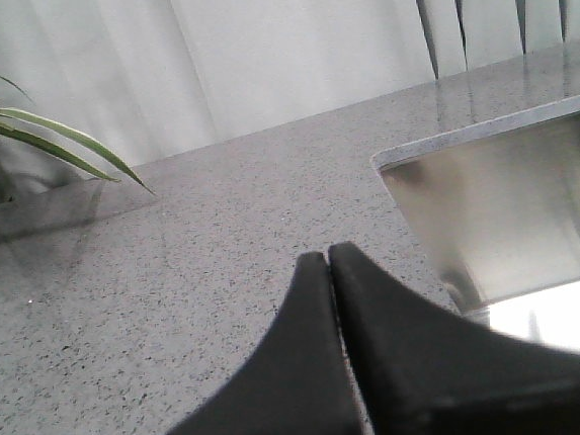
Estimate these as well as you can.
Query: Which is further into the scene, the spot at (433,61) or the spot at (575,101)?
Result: spot at (433,61)
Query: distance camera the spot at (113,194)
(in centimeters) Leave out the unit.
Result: 60.5
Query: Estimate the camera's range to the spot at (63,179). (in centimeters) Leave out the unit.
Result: 69.1
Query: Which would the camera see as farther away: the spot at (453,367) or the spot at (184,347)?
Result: spot at (184,347)
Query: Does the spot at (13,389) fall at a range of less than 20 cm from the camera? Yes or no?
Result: No
